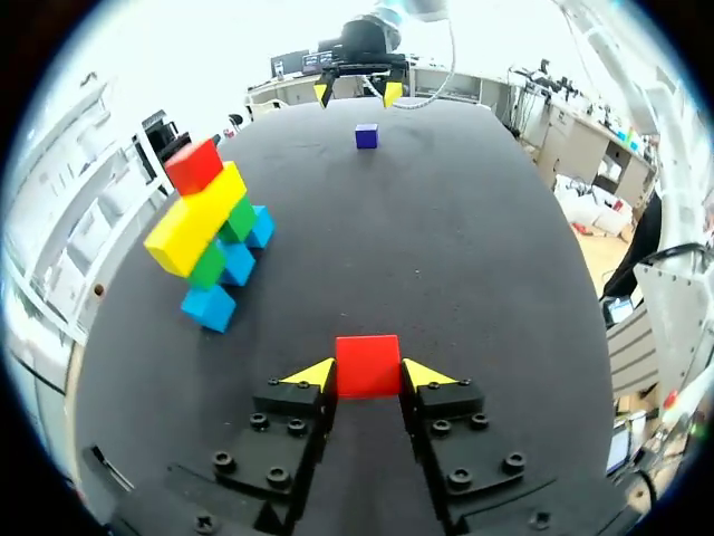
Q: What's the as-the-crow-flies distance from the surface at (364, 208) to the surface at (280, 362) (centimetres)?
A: 16.4 cm
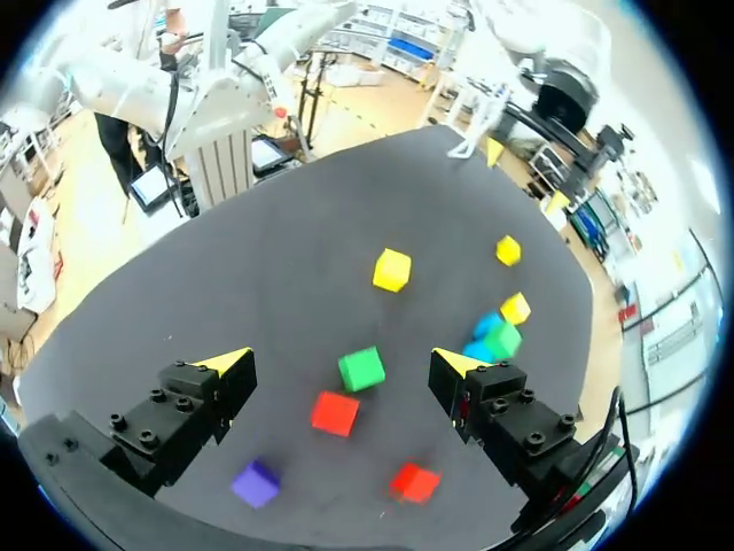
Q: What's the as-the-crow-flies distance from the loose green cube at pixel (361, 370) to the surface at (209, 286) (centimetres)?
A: 17.2 cm
